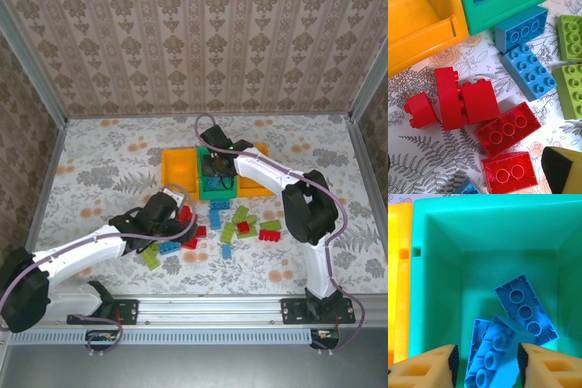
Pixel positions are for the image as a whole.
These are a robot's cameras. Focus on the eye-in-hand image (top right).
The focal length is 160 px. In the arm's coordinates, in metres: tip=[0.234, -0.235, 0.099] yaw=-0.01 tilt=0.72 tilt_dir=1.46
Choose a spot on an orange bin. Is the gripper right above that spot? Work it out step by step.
Orange bin: pixel (412, 40)
Spot straight below the gripper: (458, 147)
Offset right in the image ≈ -0.047 m
Offset up in the image ≈ 0.104 m
Image right, in the arm's axes = (cos(yaw), sin(yaw)) = (cos(-0.01), sin(-0.01)) = (1.000, -0.010)
Image up, in the arm's axes = (-sin(yaw), cos(yaw)) = (0.010, 1.000)
Move = offset right · image right + offset up · image up = -0.047 · (1.000, -0.010) + 0.104 · (0.010, 1.000) = (-0.046, 0.104) m
New position = tip + move = (0.234, -0.235) + (-0.046, 0.104) = (0.188, -0.131) m
Length of the move = √((-0.046)² + 0.104²) = 0.114 m
Lined up (within 0.02 m)? 0.114 ≥ 0.02, so no
